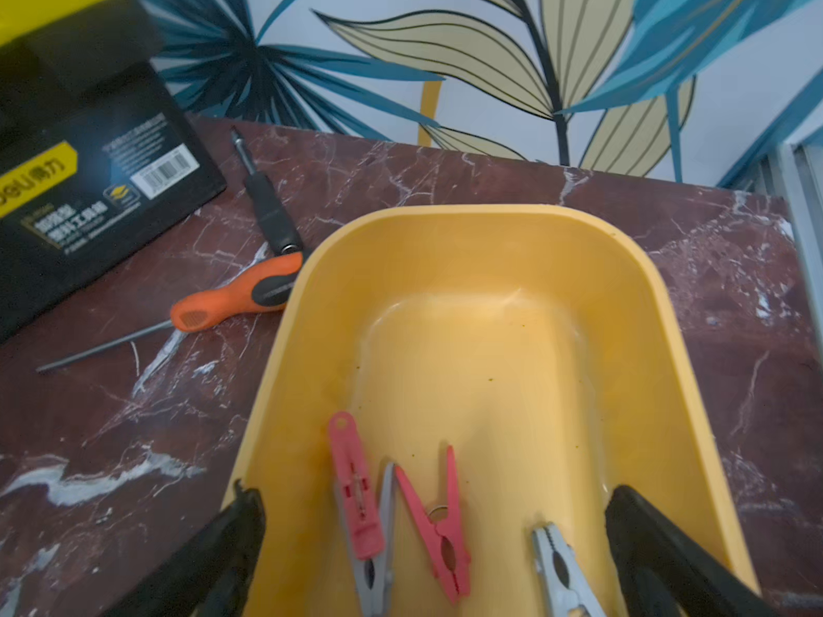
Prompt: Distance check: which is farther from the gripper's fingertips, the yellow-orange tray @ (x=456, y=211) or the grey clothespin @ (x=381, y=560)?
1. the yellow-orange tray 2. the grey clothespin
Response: 1. the yellow-orange tray

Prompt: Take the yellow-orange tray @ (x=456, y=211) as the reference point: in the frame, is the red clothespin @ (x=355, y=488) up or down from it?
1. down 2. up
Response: 1. down

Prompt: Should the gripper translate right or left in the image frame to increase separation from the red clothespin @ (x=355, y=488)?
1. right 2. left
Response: 1. right

